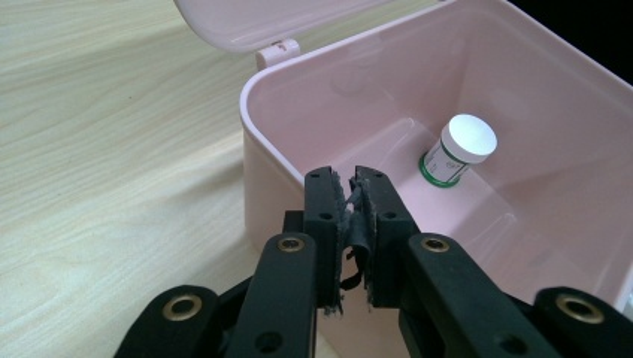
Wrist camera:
> If the robot shifts sideways to the camera's left, does it go away from or toward the white round cap at column 469, row 137?
1: away from
2: toward
1
> Suppose the frame were flipped horizontally; would the white round cap at column 469, row 137 then be rightward of the lid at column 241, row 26?
1: no
2: yes
1
> Of the lid and the white round cap at column 469, row 137, is the lid the one that isn't nearer the camera?
1: yes
2: no
2
> Using a camera frame where z increases straight out from the lens, is the z value of the lid larger than that of the white round cap at column 469, row 137?
1: no
2: yes
1
> In top-left-origin pixel coordinates, is the y of the white round cap at column 469, row 137 minus the y of the lid negative or positive?
1: positive
2: negative
1
